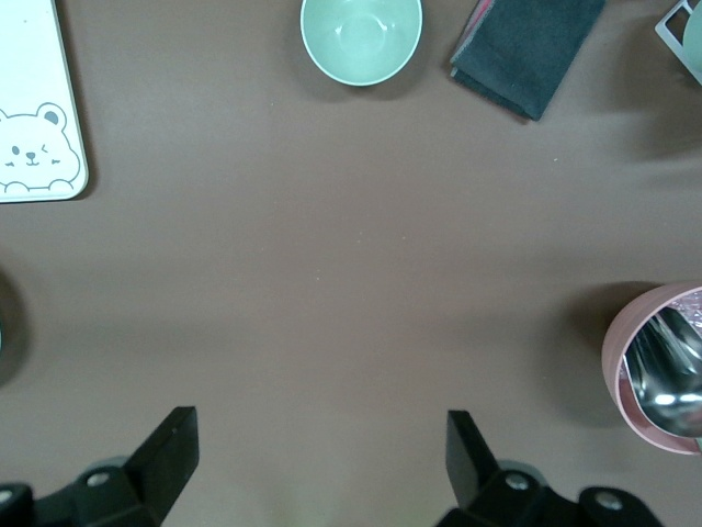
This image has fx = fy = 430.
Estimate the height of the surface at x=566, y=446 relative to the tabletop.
It's 0 in up.

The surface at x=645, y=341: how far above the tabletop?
Its height is 2 in.

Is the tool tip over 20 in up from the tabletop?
nope

